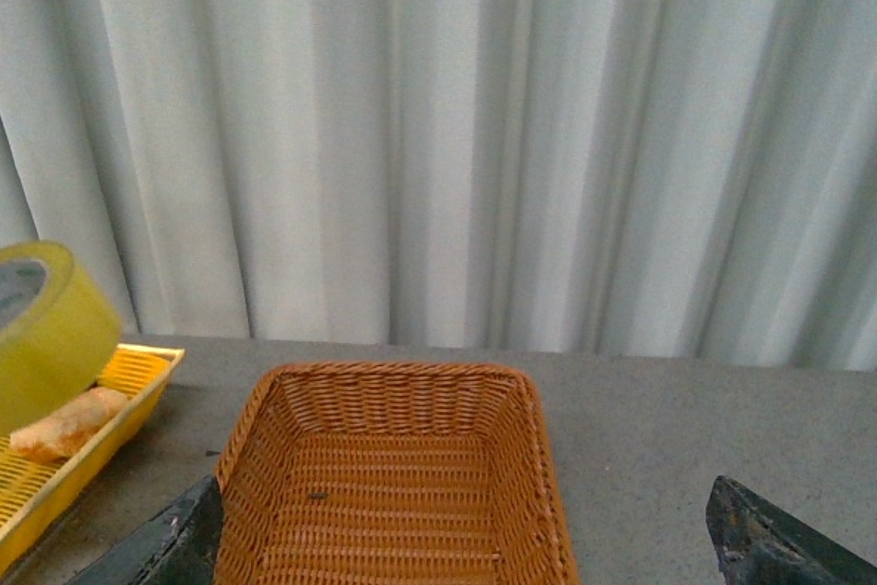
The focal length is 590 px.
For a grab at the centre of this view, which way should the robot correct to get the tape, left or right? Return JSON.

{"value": "left"}

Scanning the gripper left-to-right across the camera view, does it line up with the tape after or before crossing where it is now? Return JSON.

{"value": "before"}

